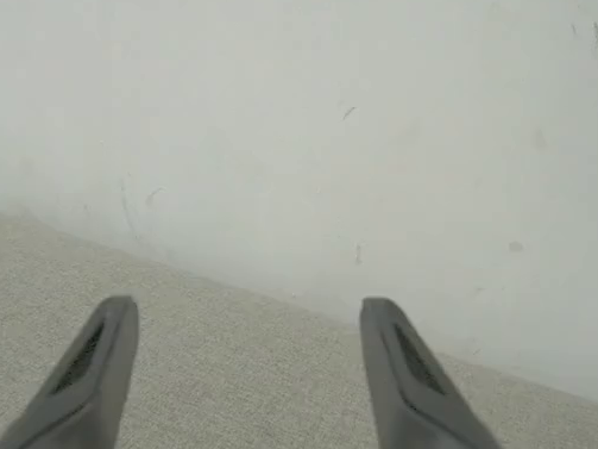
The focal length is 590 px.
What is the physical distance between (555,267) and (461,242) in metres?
0.073

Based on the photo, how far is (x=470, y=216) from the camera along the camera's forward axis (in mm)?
484

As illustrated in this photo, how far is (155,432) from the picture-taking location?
294mm

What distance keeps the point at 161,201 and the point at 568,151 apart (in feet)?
1.247

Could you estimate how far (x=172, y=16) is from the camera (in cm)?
51.5

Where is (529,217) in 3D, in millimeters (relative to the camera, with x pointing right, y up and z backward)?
(176, 5, -467)

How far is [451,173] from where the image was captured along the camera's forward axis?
47.6cm

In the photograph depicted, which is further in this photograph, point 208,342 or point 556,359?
point 556,359

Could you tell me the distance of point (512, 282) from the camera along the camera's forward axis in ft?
1.618

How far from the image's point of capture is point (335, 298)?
56.8 centimetres

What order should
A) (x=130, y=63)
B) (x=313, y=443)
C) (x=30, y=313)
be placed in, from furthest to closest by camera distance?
(x=130, y=63), (x=30, y=313), (x=313, y=443)

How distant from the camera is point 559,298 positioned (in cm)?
48.3

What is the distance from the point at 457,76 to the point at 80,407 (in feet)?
1.365

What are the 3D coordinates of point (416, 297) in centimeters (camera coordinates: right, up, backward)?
(10.4, -6.6, -53.3)

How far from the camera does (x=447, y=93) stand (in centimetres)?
45.2

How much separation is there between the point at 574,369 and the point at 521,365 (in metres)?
0.041

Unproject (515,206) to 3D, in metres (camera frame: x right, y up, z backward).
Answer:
(0.165, 0.013, -0.467)

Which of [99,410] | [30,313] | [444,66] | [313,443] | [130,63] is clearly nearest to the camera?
[99,410]

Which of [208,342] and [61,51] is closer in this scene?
[208,342]

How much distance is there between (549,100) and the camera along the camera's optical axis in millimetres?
426

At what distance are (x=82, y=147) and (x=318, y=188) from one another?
274mm

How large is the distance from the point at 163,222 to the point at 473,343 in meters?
0.330
